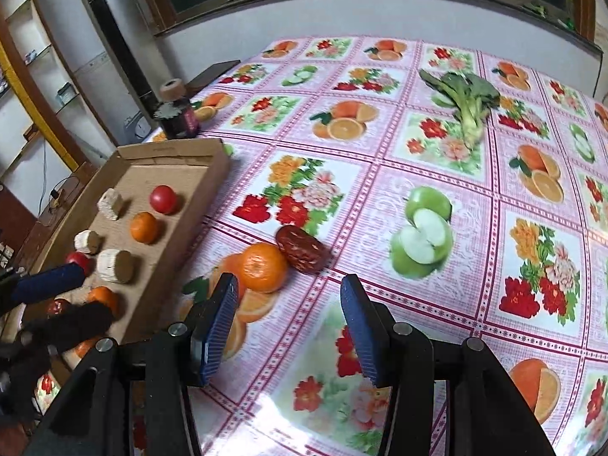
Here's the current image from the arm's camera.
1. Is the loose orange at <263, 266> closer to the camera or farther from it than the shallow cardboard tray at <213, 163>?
closer
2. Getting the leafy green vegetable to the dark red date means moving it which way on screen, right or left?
left
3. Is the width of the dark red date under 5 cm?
Yes.
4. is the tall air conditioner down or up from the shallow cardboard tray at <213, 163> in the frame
up
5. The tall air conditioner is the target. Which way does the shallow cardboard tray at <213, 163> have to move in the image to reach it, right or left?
left
